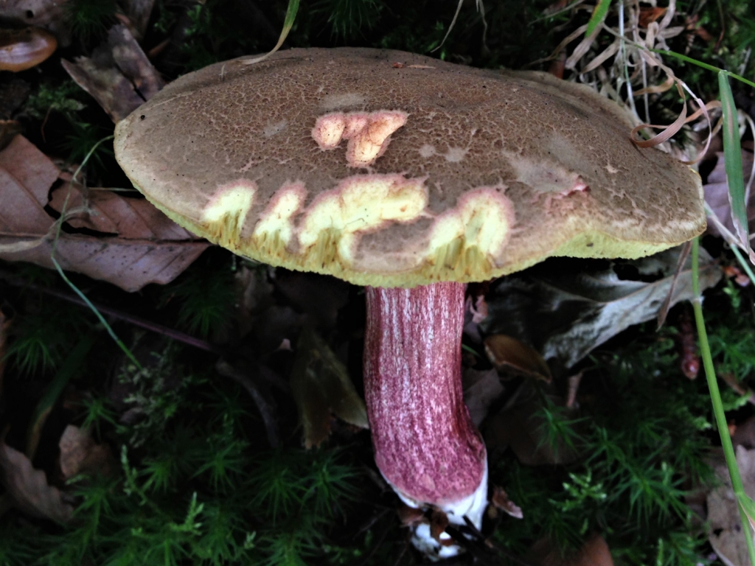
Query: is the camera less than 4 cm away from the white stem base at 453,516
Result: no
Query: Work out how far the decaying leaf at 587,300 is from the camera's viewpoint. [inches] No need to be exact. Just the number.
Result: 4
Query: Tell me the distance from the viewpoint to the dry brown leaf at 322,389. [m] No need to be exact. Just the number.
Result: 0.09
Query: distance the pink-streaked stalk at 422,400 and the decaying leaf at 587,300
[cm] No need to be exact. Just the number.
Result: 3
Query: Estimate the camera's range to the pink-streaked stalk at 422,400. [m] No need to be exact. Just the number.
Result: 0.08
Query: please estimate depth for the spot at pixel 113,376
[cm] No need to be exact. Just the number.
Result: 9
